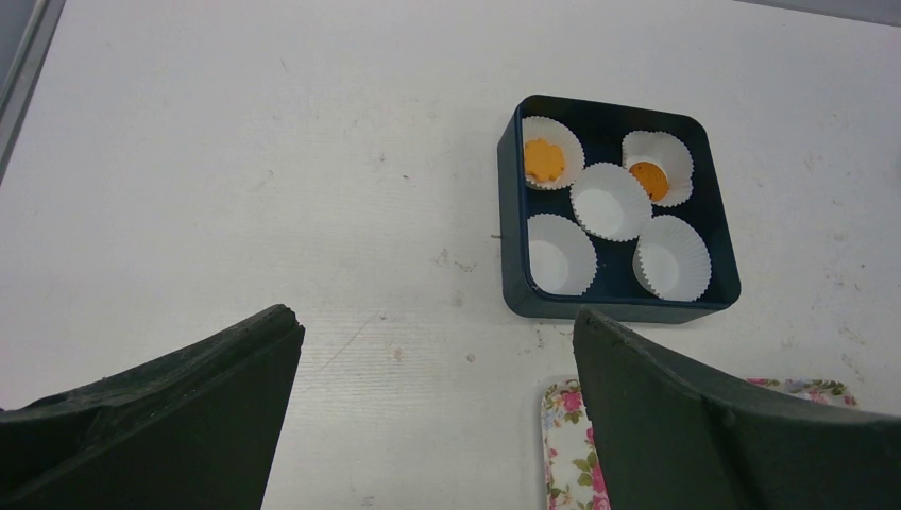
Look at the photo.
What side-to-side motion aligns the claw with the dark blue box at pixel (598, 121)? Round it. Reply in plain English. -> The sideways correction needed to align the end effector with the dark blue box at pixel (598, 121) is 0.14 meters right.
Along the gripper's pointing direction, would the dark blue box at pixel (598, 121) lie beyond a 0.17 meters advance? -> Yes
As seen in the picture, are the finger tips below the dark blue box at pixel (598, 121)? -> Yes.
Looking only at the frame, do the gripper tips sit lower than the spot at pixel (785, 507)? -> No.
